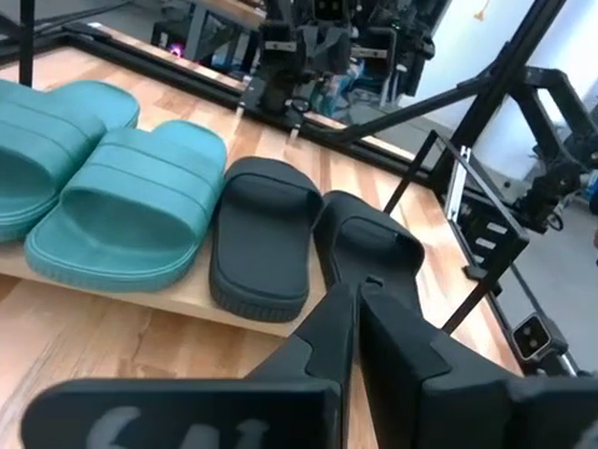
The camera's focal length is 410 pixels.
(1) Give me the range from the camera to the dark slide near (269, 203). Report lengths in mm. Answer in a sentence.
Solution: The dark slide near (269, 203) lies at roughly 375 millimetres from the camera.
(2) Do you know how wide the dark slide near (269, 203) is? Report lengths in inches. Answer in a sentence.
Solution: The physical width of the dark slide near (269, 203) comes out to 3.2 inches.
